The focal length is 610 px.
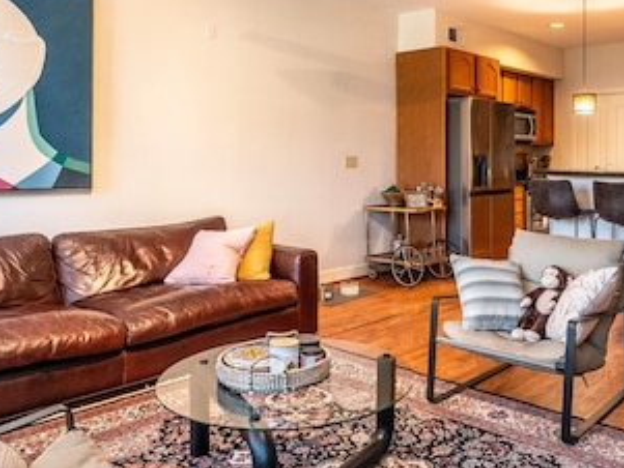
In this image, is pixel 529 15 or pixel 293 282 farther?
pixel 529 15

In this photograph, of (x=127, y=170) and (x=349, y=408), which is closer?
(x=349, y=408)

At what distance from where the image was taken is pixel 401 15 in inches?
234

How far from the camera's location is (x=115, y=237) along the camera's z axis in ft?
12.9

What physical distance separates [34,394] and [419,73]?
424 centimetres

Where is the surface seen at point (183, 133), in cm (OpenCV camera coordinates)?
(-91, -75, 458)

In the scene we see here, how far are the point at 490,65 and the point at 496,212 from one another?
157 cm

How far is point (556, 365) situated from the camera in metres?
2.47

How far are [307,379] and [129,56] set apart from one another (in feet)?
9.42

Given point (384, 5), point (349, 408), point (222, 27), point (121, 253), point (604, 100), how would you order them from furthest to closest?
point (604, 100), point (384, 5), point (222, 27), point (121, 253), point (349, 408)

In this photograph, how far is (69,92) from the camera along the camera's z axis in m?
3.97

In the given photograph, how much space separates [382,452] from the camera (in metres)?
2.45

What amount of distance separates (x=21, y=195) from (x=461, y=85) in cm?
386

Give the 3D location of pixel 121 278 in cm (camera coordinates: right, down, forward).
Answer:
(-107, 23, 381)

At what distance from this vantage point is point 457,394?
9.88ft

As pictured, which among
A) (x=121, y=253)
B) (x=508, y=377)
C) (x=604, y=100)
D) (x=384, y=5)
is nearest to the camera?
(x=508, y=377)

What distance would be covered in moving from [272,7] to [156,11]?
1.00 meters

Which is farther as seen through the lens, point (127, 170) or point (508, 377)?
point (127, 170)

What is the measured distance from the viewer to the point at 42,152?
3.92 m

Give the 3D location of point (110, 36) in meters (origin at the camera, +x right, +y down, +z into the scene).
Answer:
(-1.31, -1.32, 4.16)

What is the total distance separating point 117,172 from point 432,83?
2.98m

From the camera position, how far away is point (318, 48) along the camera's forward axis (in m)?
5.29

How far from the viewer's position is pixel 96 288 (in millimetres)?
3727
